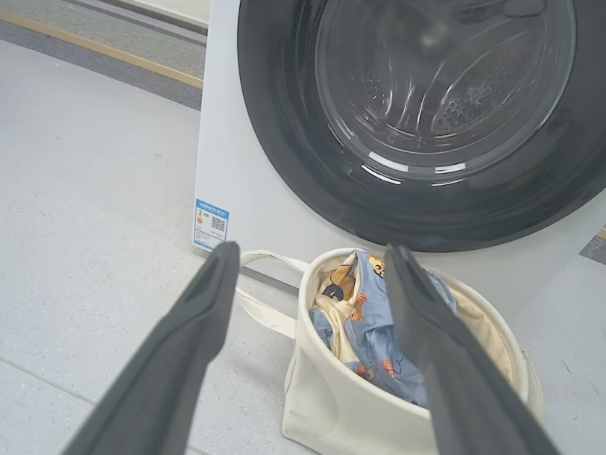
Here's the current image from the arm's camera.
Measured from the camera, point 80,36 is 145.0 cm away.
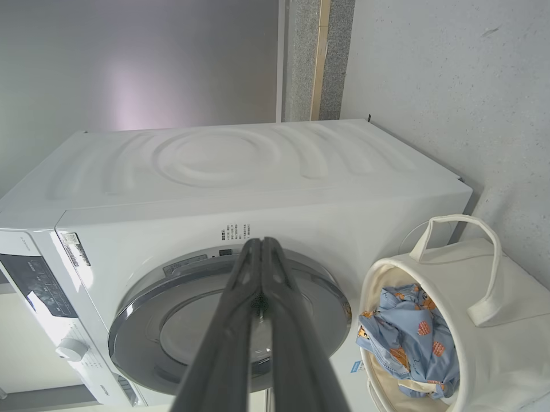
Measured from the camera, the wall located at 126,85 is 113.6 cm away.
